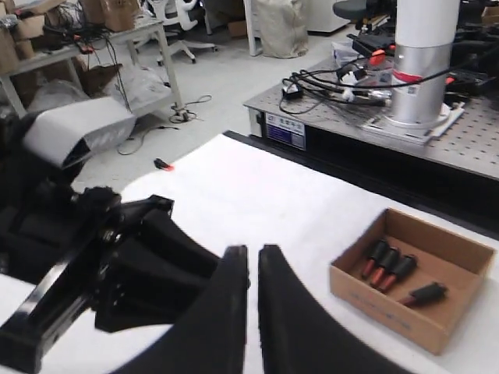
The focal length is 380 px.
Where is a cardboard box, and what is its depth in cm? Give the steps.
Position in the image: (453, 260)
Edge pixels: (379, 321), (434, 226)
Span in pixels = sqrt((434 - 379)**2 + (321 - 226)**2) = 110 px
Physical span ~ 15.3 cm
Depth = focal length * physical span / span in pixels = 380 * 15.3 / 110 = 52.9 cm
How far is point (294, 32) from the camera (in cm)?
357.6
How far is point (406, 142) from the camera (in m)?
0.73
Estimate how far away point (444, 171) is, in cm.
67.2
